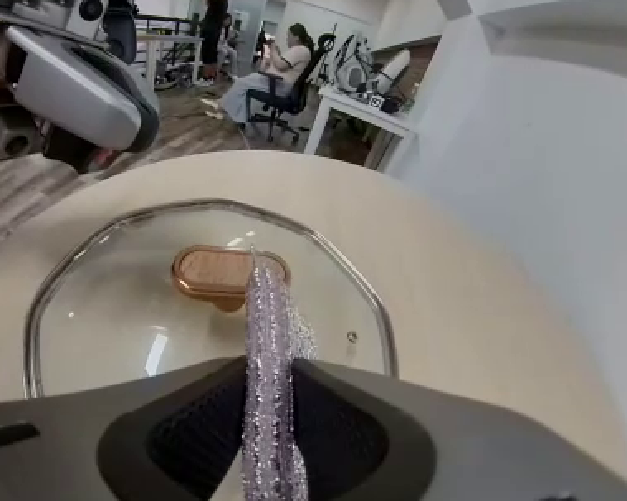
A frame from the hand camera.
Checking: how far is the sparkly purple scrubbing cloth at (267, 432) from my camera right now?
0.1 metres
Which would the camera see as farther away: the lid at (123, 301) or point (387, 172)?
Point (387, 172)
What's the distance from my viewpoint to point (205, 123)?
2.3 metres
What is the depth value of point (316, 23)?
4.0 metres
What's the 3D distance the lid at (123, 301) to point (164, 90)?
3.9 metres
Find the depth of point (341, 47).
1.4 metres
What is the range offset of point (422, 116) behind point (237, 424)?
1.2 metres
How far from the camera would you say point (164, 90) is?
2.7 metres
